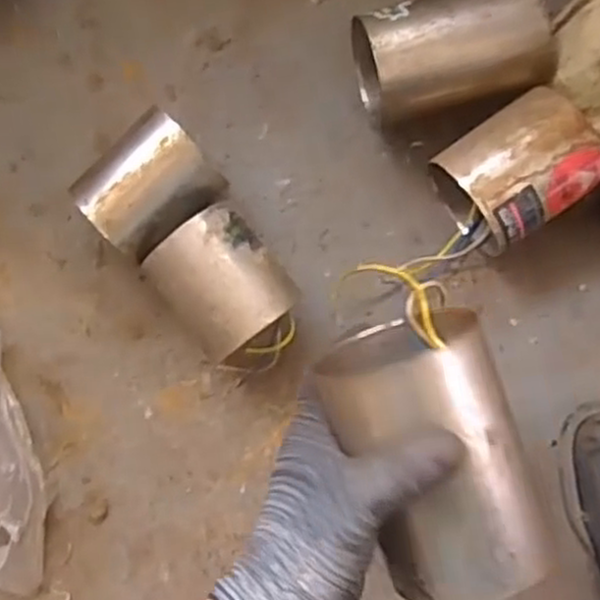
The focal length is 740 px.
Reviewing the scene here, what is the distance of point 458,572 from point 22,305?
45.0 cm

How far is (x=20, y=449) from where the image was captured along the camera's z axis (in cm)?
61.4

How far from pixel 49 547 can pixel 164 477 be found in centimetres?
12.1

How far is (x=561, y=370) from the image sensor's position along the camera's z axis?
64.9 centimetres

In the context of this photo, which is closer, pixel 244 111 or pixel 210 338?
pixel 210 338

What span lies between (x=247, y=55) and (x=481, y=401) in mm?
401

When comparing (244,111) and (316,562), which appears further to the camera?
(244,111)

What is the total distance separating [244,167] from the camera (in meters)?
0.645

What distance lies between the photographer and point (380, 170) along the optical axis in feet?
2.115

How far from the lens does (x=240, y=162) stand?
64.4 cm

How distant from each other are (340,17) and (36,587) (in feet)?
1.883

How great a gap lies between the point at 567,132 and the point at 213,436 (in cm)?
37.7

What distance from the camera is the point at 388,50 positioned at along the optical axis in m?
0.552

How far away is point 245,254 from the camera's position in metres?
0.566

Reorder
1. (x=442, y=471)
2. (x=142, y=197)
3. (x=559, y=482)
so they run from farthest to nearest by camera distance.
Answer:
(x=559, y=482) → (x=142, y=197) → (x=442, y=471)

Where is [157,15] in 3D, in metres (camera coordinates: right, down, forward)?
(-0.129, -0.258, 0.651)

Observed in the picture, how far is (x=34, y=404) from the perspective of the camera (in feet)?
2.130

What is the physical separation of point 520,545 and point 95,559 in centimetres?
40.8

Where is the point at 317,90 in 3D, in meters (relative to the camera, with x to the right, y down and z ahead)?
(0.015, -0.184, 0.646)

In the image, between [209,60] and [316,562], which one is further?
[209,60]

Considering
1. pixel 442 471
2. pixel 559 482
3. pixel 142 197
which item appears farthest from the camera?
pixel 559 482

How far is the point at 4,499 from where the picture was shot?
23.77 inches

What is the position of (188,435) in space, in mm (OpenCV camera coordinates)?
(-100, 119, 648)
